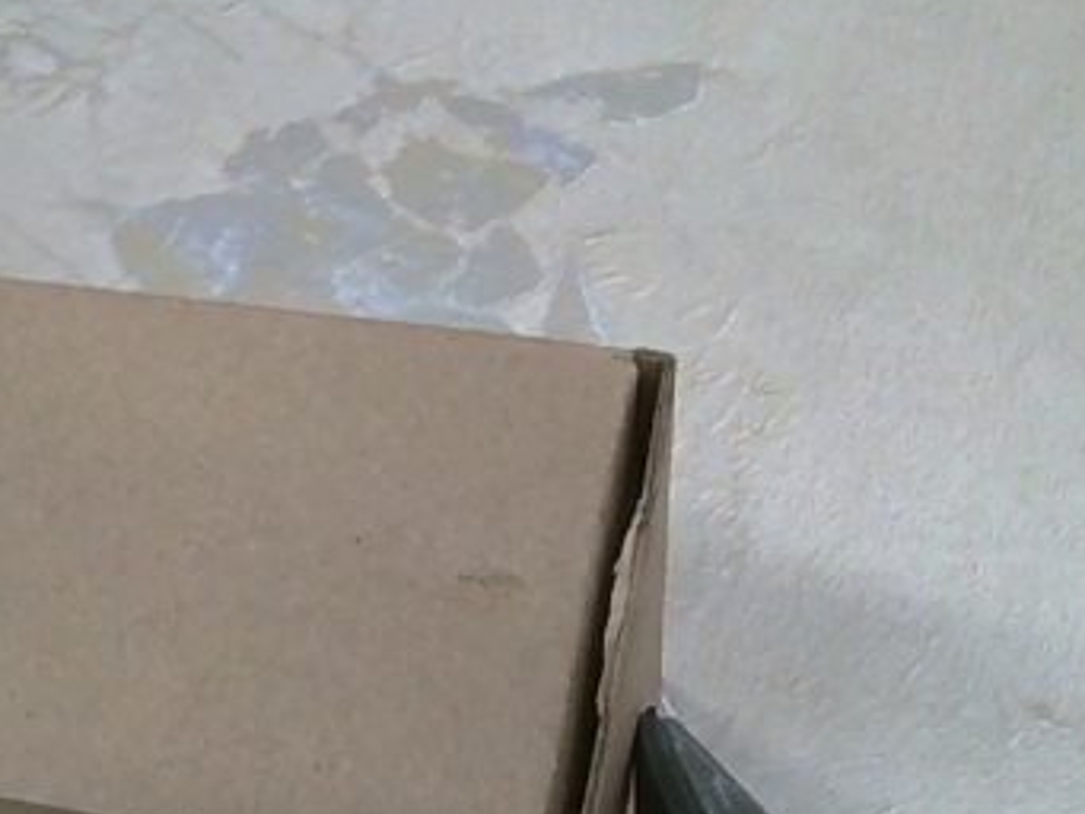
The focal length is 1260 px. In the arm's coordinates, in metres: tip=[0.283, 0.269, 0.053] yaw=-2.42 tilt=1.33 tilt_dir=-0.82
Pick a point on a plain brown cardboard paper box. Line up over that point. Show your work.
Plain brown cardboard paper box: at (116, 567)
Going straight down, the gripper lands at: (522, 745)
Error right in the image ≈ -0.028 m
Error up in the image ≈ -0.002 m
Image right, in the arm's axes = (cos(yaw), sin(yaw)) = (cos(-2.42), sin(-2.42)) = (-0.751, -0.661)
Image up, in the arm's axes = (-sin(yaw), cos(yaw)) = (0.661, -0.751)
Move = error right × image right + error up × image up = -0.028 × (-0.751, -0.661) + (-0.002) × (0.661, -0.751) = (0.020, 0.020) m
Target = tip + move = (0.283, 0.269) + (0.020, 0.020) = (0.303, 0.289) m
Length of the move = √(0.020² + 0.020²) = 0.028 m
Lined up before moving (within 0.02 m)? 0.028 ≥ 0.02, so no
